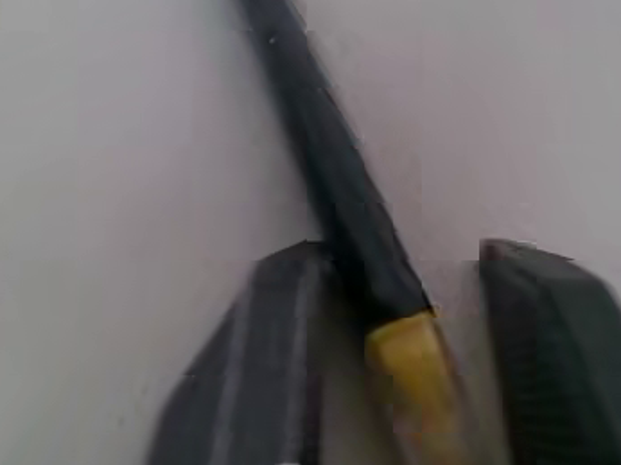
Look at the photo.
the surface at (397, 180) depth (from camera): 0.11m.
estimated depth of the surface at (480, 243): 0.10m.
depth offset the surface at (501, 363) relative to the surface at (587, 413): 0.02m.
dist the surface at (397, 180) to the surface at (250, 209): 0.02m.
line length the surface at (587, 413) to the surface at (501, 363): 0.02m.
